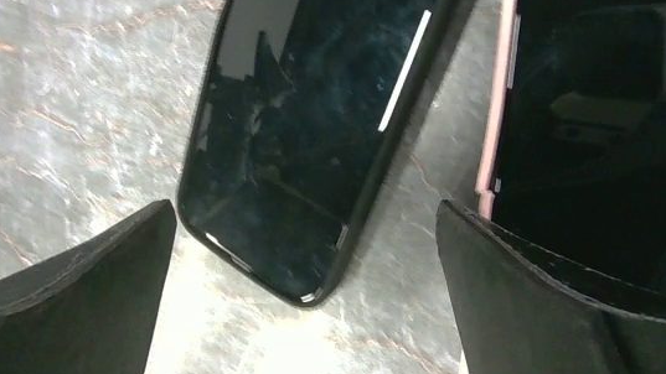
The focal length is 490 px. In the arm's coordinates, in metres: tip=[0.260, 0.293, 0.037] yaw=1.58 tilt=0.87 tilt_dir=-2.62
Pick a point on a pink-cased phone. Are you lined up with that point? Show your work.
Pink-cased phone: pixel (612, 119)
Going straight down, the gripper lands at: (334, 198)
Offset right in the picture ≈ 0.079 m
Offset up in the picture ≈ 0.030 m
Picture right, in the arm's axes = (cos(yaw), sin(yaw)) = (cos(1.58), sin(1.58)) = (-0.009, 1.000)
Picture up, in the arm's axes = (-sin(yaw), cos(yaw)) = (-1.000, -0.009)
Move = offset right × picture right + offset up × picture up = 0.079 × (-0.009, 1.000) + 0.030 × (-1.000, -0.009) = (-0.031, 0.079) m
Goal = tip + move = (0.260, 0.293) + (-0.031, 0.079) = (0.229, 0.372) m
Length of the move = √((-0.031)² + 0.079²) = 0.085 m
Lined up (within 0.02 m)? 0.085 ≥ 0.02, so no
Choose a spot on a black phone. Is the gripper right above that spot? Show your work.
Black phone: pixel (333, 69)
Going straight down, the gripper lands at: (334, 198)
Offset right in the picture ≈ 0.001 m
Offset up in the picture ≈ 0.043 m
Picture right, in the arm's axes = (cos(yaw), sin(yaw)) = (cos(1.58), sin(1.58)) = (-0.009, 1.000)
Picture up, in the arm's axes = (-sin(yaw), cos(yaw)) = (-1.000, -0.009)
Move = offset right × picture right + offset up × picture up = 0.001 × (-0.009, 1.000) + 0.043 × (-1.000, -0.009) = (-0.043, 0.001) m
Goal = tip + move = (0.260, 0.293) + (-0.043, 0.001) = (0.217, 0.294) m
Length of the move = √((-0.043)² + 0.001²) = 0.043 m
Lined up (within 0.02 m)? 0.043 ≥ 0.02, so no
